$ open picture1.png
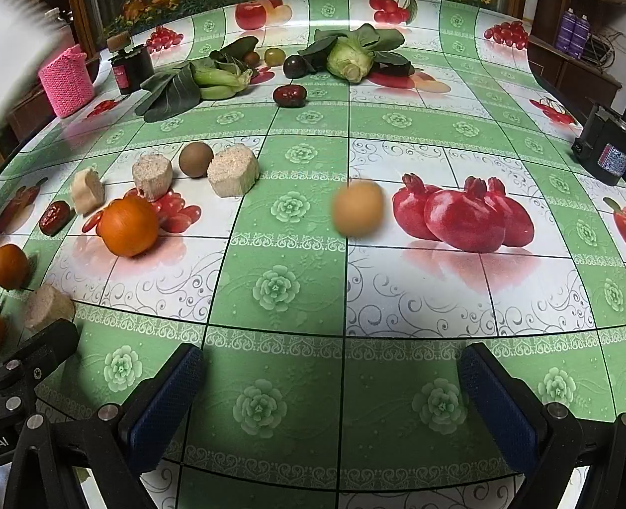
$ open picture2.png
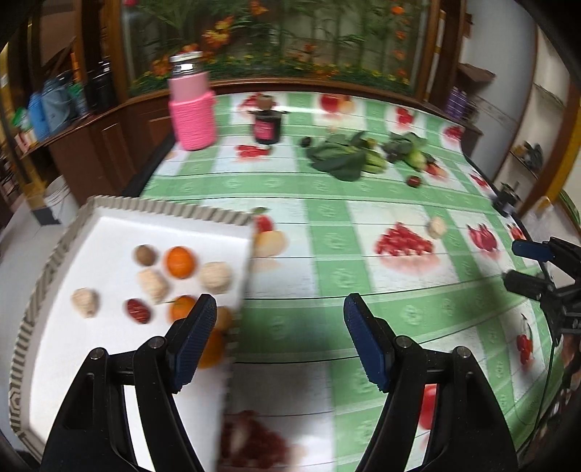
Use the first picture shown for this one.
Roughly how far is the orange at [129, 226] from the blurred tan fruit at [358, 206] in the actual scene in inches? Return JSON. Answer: {"estimate_in": 4.3}
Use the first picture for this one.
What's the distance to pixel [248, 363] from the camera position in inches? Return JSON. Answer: {"estimate_in": 4.5}
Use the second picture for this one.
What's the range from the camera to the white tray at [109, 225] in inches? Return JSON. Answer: {"estimate_in": 9.0}
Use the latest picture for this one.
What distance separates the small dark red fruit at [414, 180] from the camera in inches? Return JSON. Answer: {"estimate_in": 12.8}
